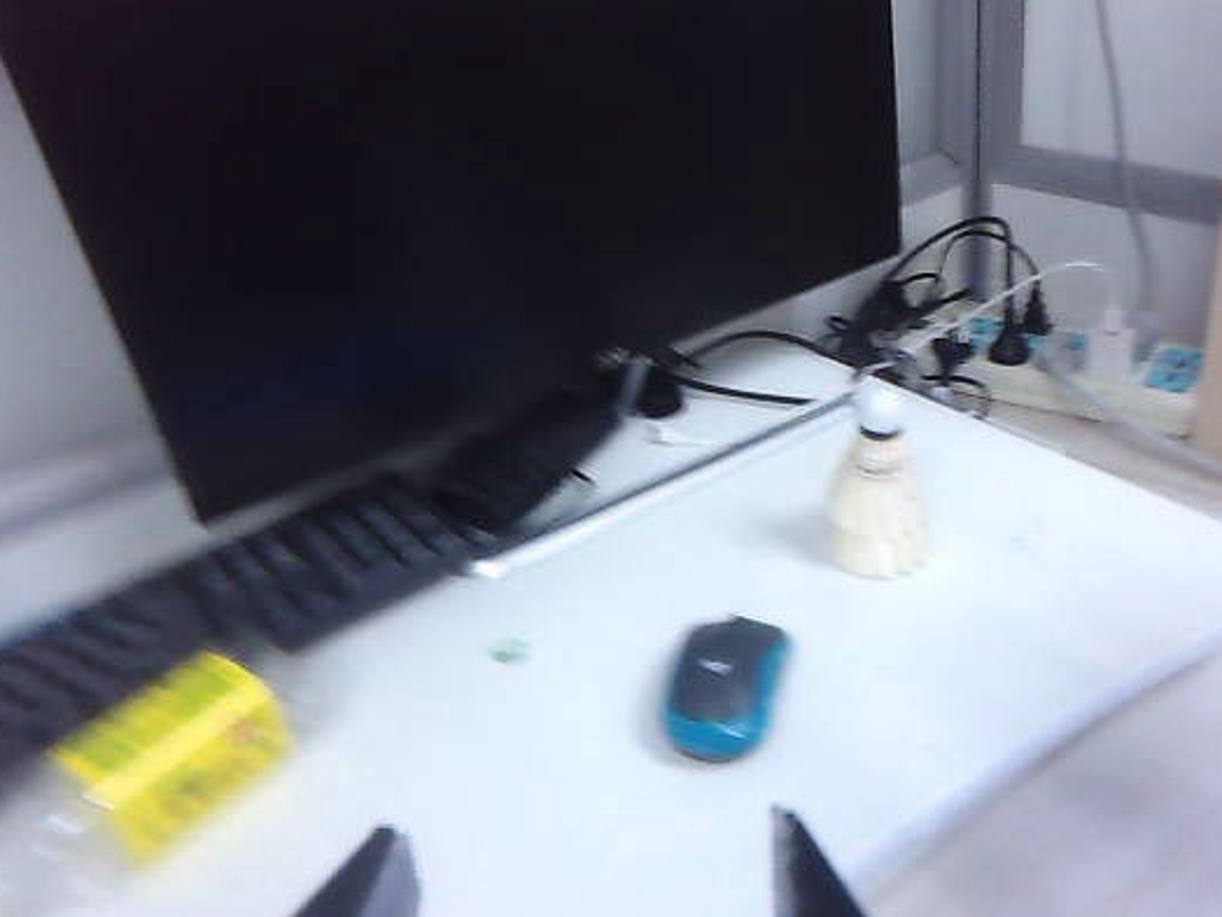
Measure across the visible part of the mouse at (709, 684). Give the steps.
Physical size ≈ 4.9 cm
Opposite edges: (673, 674), (770, 701)
Size in pixels = √((770 - 673)² + (701 - 674)²) = 101 px
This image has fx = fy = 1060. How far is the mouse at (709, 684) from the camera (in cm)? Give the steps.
Depth = focal length · physical size / size in pixels = 1060 · 4.9 / 101 = 51.4 cm
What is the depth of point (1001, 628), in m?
0.577
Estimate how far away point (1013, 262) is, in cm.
97.7
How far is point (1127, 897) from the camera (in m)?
0.494
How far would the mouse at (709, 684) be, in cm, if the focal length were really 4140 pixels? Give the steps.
Depth = focal length · physical size / size in pixels = 4140 · 4.9 / 101 = 200.9 cm
